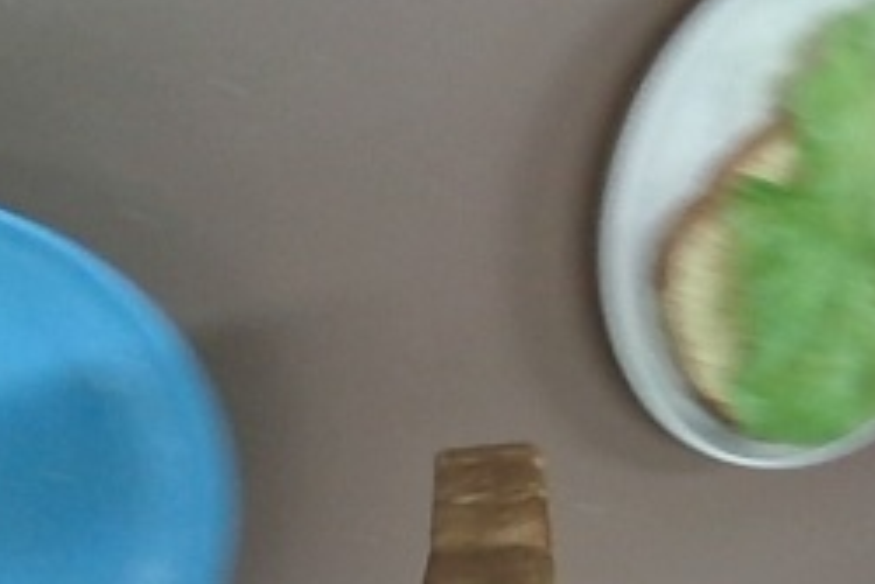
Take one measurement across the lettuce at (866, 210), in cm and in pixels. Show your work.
True span: about 15.4 cm
Endpoints: (863, 9), (871, 418)
Span in the image = sqrt((871 - 863)^2 + (418 - 9)^2) = 409 px
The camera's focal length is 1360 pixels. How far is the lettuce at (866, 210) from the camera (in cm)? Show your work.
Depth = focal length * true span / span in the image = 1360 * 15.4 / 409 = 51.2 cm
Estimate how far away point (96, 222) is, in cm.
38.5
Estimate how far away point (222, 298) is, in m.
0.414
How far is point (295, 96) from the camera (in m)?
0.403
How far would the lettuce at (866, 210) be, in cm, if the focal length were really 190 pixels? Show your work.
Depth = focal length * true span / span in the image = 190 * 15.4 / 409 = 7.2 cm
